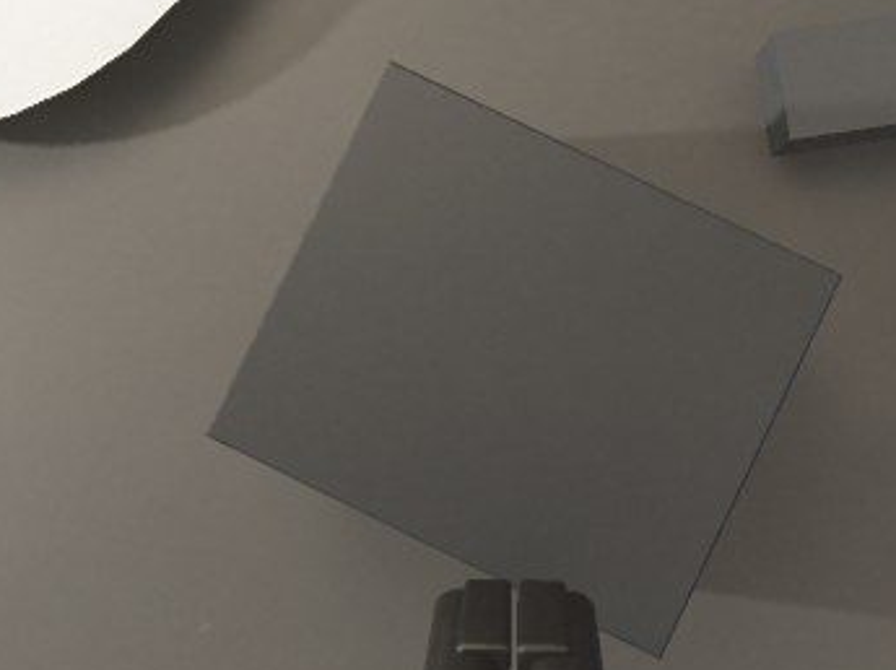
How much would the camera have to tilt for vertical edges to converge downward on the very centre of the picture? 5 deg
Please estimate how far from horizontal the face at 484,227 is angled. 0 deg
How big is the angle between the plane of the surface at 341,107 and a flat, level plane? 0 deg
